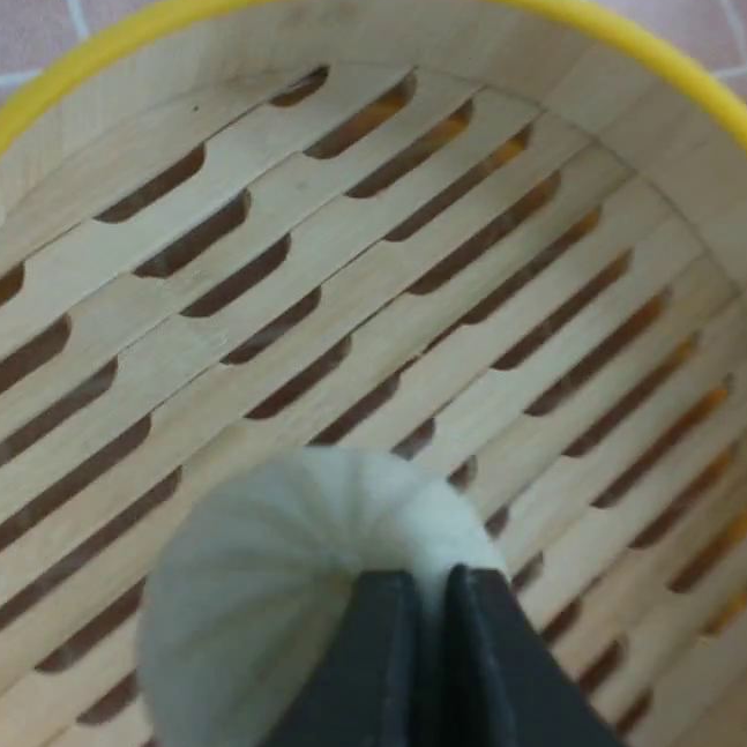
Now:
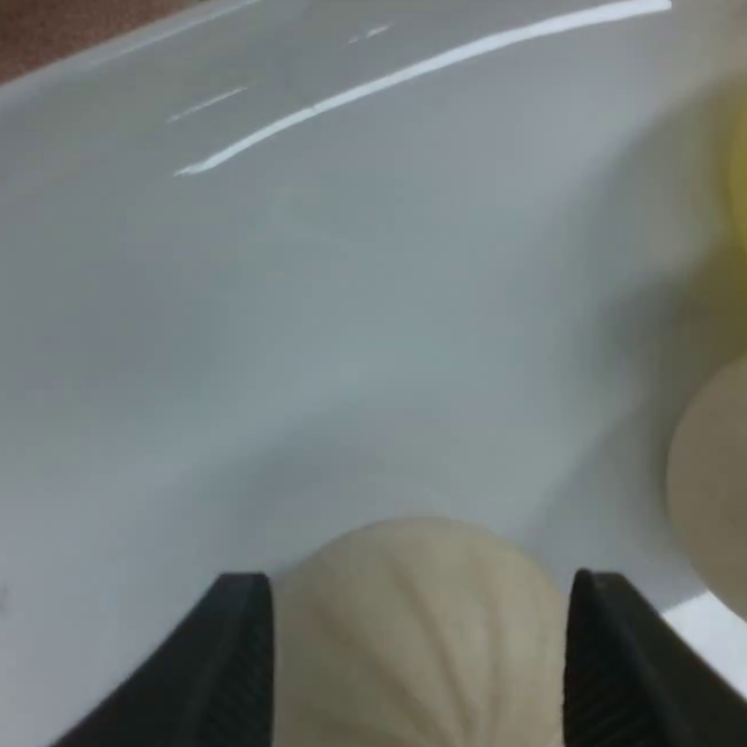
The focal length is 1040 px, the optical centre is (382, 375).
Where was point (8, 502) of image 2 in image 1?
out of view
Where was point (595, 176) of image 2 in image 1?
out of view
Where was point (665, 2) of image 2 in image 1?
out of view
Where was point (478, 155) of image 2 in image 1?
out of view
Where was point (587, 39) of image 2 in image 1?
out of view
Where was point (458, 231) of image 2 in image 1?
out of view
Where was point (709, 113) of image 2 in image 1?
out of view
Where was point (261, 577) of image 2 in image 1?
on the gripper
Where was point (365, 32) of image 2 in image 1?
out of view
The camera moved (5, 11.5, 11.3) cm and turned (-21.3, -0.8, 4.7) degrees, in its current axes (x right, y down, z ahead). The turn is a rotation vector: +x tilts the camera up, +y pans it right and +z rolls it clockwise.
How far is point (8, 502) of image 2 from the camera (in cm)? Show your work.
Match in image 1: out of view, so can't triangulate
Depth ≈ 15.5 cm
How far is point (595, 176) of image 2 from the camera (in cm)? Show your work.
Match in image 1: out of view, so can't triangulate
Depth ≈ 17.5 cm
